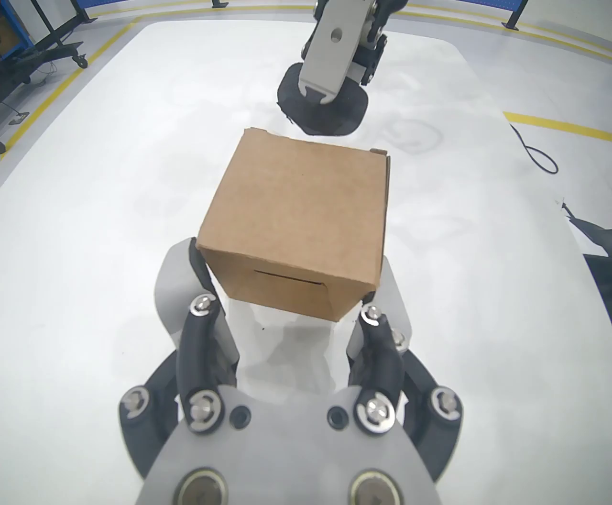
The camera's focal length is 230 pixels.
the surface at column 377, row 212 depth value (cm)	10.4
viewer distance to the surface at column 117, row 246 (cm)	18.6
the surface at column 401, row 167-the surface at column 187, row 48 closer to camera	surface at column 401, row 167
